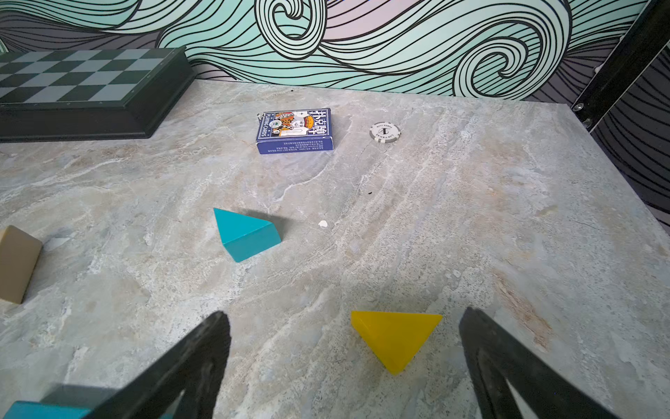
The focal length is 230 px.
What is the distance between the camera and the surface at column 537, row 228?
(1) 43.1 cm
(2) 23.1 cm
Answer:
2
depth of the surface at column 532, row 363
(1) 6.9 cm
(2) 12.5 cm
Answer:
1
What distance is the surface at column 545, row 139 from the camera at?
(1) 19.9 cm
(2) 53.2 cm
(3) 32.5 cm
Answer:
3
